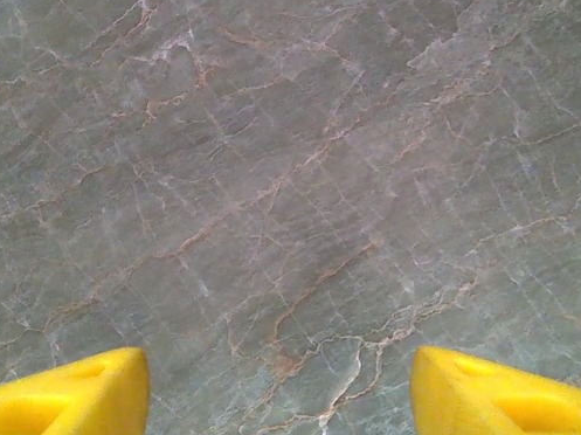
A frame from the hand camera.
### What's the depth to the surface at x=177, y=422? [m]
Its depth is about 0.206 meters.

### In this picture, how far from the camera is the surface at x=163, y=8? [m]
It's roughly 0.229 meters from the lens.

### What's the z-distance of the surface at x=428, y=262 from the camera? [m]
0.205 meters from the camera.

